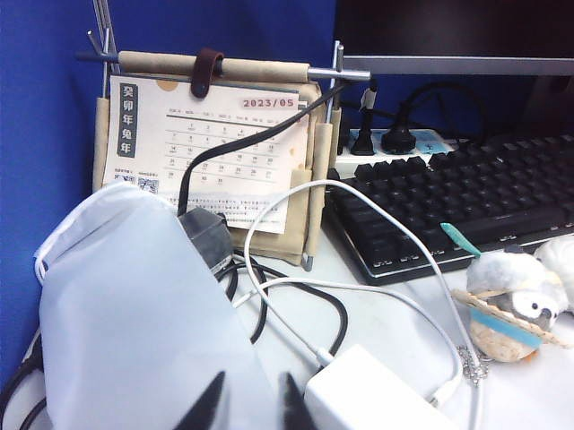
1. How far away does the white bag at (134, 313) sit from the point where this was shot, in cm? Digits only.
22
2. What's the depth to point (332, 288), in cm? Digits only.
32
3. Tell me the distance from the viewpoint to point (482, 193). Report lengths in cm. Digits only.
38
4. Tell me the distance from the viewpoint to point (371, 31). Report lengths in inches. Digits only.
14
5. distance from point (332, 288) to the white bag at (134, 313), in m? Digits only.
0.15
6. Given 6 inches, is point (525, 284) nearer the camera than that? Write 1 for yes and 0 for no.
0
